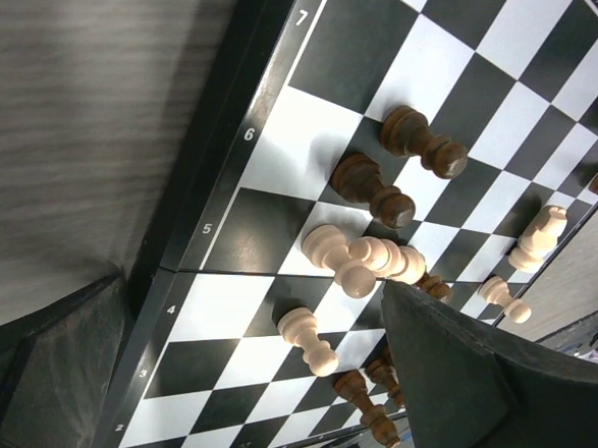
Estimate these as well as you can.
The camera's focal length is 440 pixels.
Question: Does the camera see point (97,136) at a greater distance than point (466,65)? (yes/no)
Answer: No

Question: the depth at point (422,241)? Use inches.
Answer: 8.7 inches

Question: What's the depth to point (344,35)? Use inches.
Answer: 5.0 inches

